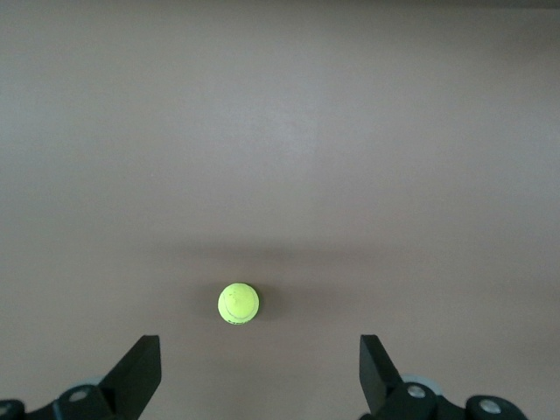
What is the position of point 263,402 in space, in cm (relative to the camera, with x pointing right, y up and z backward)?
(-3.4, -34.0, -60.5)

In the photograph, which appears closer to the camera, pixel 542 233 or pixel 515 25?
pixel 515 25

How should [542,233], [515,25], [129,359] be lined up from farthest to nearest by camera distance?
[542,233] → [515,25] → [129,359]

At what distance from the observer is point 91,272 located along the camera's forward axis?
581mm

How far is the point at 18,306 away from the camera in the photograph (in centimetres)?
58.7

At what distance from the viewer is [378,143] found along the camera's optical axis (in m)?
0.559

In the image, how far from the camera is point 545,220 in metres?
0.572

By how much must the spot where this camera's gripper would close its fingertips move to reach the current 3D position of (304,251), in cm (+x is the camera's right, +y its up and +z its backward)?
(4.8, -0.2, -41.3)

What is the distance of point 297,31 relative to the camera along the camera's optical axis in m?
0.540

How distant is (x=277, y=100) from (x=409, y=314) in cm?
42.9

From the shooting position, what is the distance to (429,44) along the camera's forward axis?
0.542m

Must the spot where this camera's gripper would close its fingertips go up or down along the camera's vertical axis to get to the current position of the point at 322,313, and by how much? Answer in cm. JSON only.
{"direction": "down", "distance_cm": 11.1}

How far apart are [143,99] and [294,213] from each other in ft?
1.017

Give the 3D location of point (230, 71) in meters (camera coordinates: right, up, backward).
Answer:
(-0.084, 0.230, -0.546)

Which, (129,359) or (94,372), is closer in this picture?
(129,359)

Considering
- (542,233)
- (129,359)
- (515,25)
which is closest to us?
(129,359)

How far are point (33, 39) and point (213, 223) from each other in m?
0.410

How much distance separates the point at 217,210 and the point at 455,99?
1.420ft

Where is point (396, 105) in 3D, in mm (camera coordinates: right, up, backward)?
(187, 177, -552)

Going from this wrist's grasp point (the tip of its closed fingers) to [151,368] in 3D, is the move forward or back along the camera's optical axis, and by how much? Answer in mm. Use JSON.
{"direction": "back", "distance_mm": 22}

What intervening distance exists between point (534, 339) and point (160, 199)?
69.4 centimetres

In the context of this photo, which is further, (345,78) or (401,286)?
(401,286)

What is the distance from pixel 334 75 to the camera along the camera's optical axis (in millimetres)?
547

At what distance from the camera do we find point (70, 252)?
0.577 meters

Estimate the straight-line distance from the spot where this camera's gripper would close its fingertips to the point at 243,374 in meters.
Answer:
0.492

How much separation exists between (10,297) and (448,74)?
0.831m

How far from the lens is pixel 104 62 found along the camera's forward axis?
54.4 cm
